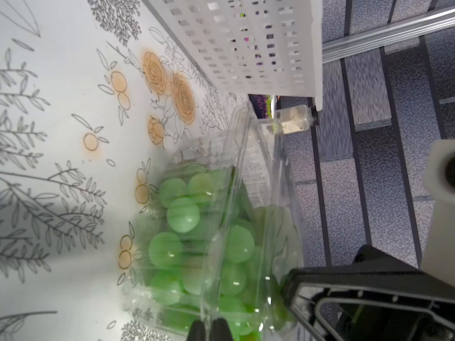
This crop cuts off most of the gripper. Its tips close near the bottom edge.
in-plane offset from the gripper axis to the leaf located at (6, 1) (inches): left 2.9, up 4.0
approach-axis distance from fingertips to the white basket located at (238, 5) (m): 0.122
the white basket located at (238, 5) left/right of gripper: right
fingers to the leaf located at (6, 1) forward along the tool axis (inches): 2.0
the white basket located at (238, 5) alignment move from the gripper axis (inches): right 0.8, up 4.2
